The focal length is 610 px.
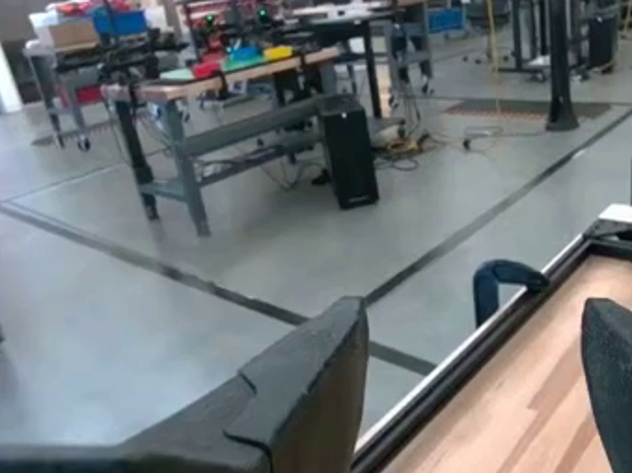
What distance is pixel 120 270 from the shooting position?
3476 millimetres

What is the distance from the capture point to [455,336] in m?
2.23

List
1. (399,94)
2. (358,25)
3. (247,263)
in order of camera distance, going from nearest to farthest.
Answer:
(247,263)
(358,25)
(399,94)

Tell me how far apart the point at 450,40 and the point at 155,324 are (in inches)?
188.78

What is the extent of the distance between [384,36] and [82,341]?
11.038 ft

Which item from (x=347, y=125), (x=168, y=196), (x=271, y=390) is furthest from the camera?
(x=168, y=196)

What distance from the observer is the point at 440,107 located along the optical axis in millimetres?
5513

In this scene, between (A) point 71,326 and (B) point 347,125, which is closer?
(A) point 71,326

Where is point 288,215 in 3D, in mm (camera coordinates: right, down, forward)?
(-153, -132, 3761)

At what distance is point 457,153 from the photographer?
4233 mm

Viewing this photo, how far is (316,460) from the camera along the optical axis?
2.93 inches

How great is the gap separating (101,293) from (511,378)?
295.3 centimetres

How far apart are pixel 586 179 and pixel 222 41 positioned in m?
2.29

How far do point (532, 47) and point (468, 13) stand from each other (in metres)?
0.73

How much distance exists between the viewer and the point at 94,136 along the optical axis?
6353 millimetres

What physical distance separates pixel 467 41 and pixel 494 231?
3.96 metres

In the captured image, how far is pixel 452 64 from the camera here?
6.48 m

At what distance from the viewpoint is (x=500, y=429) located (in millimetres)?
543

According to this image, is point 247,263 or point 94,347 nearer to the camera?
point 94,347

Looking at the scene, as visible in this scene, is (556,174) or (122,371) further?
(556,174)

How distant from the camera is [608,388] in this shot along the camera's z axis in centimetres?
8.7

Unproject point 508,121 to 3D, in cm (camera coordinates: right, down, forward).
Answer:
(157.4, -94.4, 475.9)

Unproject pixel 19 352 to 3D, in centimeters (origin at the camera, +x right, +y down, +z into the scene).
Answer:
(-125.5, 50.1, 287.2)
